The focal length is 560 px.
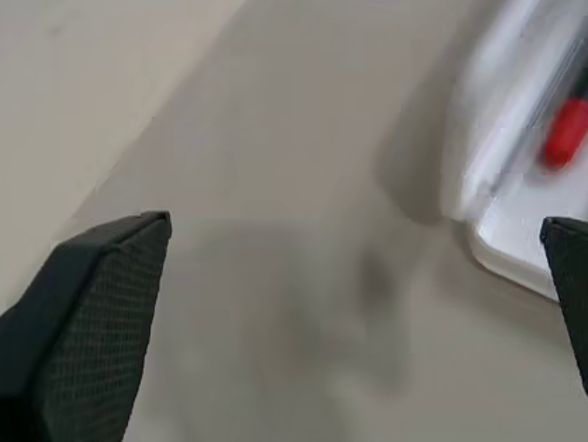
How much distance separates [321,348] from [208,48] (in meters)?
0.237

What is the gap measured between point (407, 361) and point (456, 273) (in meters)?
0.047

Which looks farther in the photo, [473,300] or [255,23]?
[255,23]

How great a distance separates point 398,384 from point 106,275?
0.610 feet

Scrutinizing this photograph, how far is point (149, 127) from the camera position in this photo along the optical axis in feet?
1.191

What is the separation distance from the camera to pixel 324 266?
27.4cm

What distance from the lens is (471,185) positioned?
24.6 centimetres

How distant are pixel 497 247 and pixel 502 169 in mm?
42

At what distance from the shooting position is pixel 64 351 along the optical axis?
0.063 meters

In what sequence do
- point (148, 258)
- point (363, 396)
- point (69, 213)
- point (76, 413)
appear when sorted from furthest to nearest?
point (69, 213), point (363, 396), point (148, 258), point (76, 413)

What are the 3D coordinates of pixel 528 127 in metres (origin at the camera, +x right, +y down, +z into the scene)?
(0.117, -0.047, 0.270)

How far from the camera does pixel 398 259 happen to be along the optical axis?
0.265m

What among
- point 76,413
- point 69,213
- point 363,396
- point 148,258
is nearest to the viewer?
point 76,413

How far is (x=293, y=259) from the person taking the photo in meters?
0.280

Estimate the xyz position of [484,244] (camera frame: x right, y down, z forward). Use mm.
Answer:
(86, 10, 247)

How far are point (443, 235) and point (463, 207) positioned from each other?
0.020 meters

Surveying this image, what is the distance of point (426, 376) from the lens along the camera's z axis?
0.233 meters

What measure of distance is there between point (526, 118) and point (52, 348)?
254 mm

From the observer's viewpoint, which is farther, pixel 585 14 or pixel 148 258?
pixel 585 14

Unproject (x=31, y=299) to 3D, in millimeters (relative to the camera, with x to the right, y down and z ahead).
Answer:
(-32, 9, 68)

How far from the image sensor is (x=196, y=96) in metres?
0.367

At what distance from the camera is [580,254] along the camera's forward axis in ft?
0.291

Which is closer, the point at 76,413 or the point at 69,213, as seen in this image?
the point at 76,413
